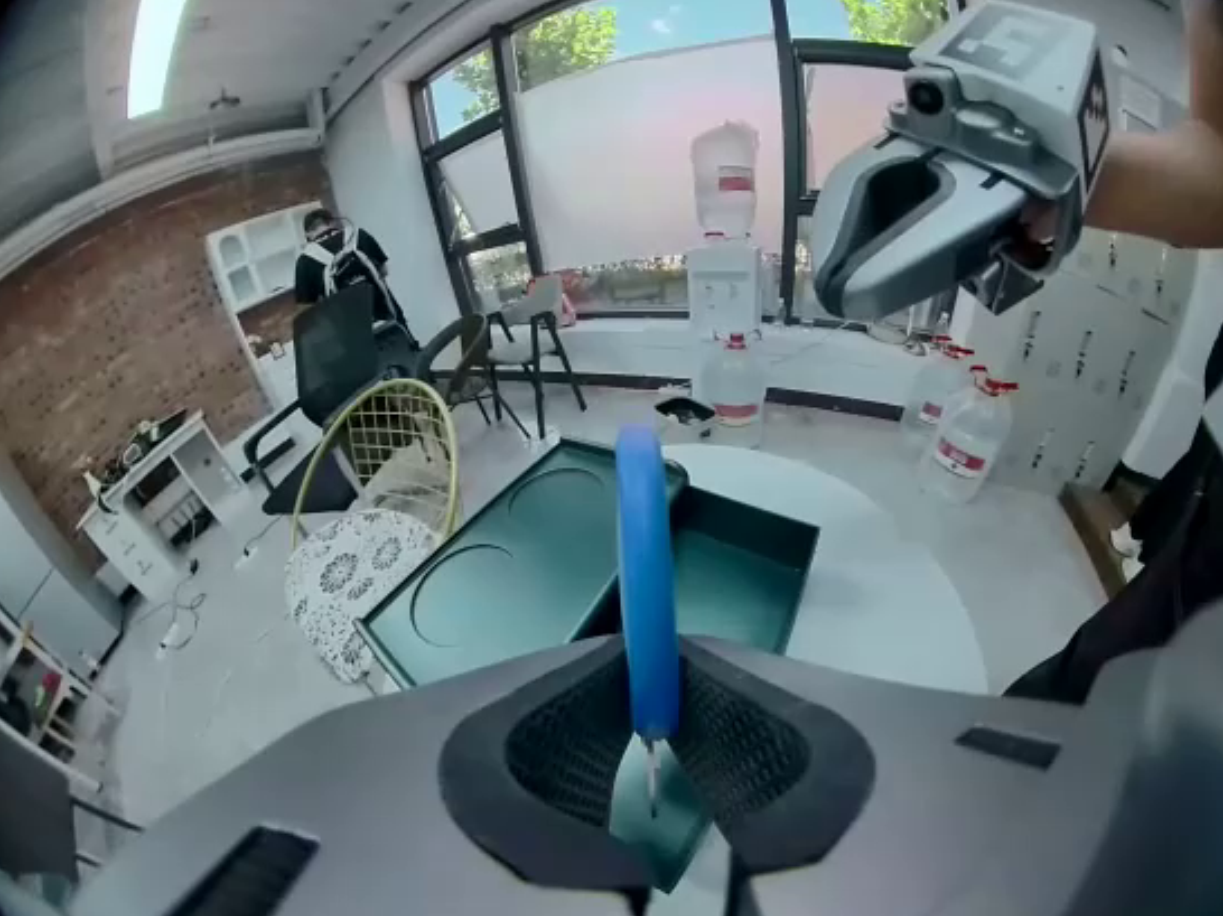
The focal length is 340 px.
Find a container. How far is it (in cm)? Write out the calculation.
Pixel: (735, 379)
Opposite edges: (704, 389), (764, 389)
Size in pixels = 764 − 704 = 60 px
Physical size ≈ 30.3 cm
Depth = focal length × physical size / size in pixels = 340 × 30.3 / 60 = 171.7 cm
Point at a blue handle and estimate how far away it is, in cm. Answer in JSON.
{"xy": [655, 706], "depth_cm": 7.6}
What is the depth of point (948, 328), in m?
1.50
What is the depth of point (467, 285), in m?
2.96
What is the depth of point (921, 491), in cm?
144.4
